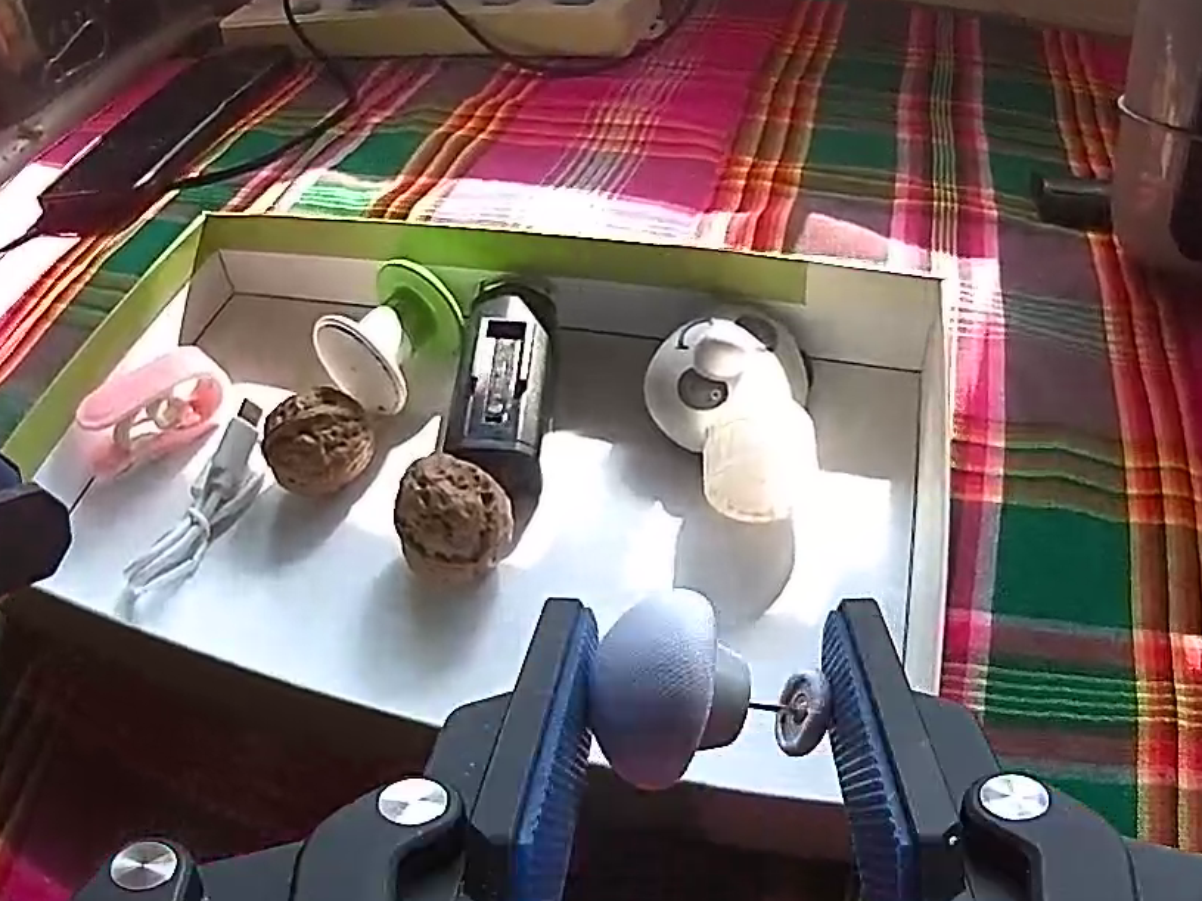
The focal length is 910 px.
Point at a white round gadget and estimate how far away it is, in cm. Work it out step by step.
Position in the image: (670, 692)
Endpoints: (621, 616), (699, 750)
Span in pixels = √((699 - 621)² + (750 - 616)²) = 155 px
Real span ≈ 1.9 cm
Distance from the camera = focal length × real span / span in pixels = 910 × 1.9 / 155 = 11.2 cm
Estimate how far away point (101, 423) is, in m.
0.216
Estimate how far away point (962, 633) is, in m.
0.201
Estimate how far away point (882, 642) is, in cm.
10.8
